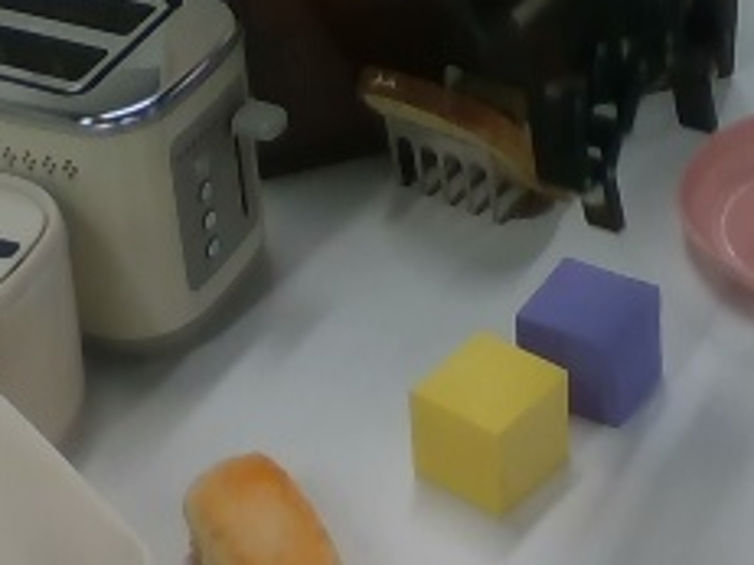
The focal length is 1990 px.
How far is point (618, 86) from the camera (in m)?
1.002
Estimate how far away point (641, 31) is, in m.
0.973
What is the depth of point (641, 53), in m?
1.002
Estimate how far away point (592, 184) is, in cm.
101.2
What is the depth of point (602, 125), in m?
1.008
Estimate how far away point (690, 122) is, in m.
1.093
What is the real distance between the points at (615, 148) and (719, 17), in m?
0.104
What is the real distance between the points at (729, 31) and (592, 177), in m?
0.131
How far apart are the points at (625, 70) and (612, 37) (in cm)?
3.3
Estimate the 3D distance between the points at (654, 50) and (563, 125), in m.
0.074
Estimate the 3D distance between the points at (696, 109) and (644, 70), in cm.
9.6
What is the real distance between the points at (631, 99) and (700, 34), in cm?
9.1
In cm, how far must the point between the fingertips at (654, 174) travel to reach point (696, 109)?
4.6
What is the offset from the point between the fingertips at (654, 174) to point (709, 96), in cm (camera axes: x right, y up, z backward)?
3.1, 4.2, -0.4
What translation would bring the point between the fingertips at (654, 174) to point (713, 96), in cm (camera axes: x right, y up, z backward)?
3.3, 4.2, -0.6
